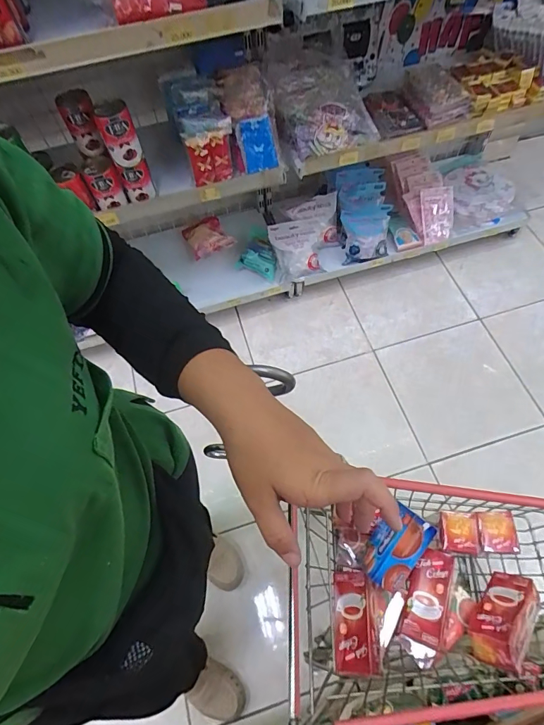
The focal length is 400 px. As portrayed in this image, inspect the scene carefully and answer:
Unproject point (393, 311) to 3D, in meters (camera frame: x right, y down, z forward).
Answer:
(0.434, -0.182, 1.428)

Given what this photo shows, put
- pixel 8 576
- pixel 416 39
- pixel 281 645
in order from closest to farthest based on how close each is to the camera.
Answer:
pixel 8 576 < pixel 281 645 < pixel 416 39

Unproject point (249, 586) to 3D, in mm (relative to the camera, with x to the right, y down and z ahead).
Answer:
(-58, 587, 1047)

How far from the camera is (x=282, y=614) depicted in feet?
3.31

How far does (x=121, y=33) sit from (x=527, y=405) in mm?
1391

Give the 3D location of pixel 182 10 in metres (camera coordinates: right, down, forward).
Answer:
(-0.155, -0.609, 0.692)

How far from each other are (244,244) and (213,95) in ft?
1.47

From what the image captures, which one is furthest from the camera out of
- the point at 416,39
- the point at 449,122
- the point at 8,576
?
the point at 416,39

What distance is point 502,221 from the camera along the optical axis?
1.46 m

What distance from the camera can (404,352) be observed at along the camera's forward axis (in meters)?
1.35

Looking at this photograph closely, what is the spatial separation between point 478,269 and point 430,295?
225mm

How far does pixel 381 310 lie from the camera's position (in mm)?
1429

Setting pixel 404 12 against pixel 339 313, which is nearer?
pixel 404 12

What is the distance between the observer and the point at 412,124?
105.2cm

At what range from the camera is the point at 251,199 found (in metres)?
1.50

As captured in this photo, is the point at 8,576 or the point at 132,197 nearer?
the point at 8,576

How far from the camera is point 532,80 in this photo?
112.4cm

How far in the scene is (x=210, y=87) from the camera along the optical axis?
1058 millimetres

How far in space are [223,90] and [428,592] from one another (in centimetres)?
122.3

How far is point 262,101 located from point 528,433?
1199 millimetres

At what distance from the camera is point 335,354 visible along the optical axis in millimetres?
1353

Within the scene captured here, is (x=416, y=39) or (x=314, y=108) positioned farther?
(x=416, y=39)

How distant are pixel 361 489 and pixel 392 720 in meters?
0.40
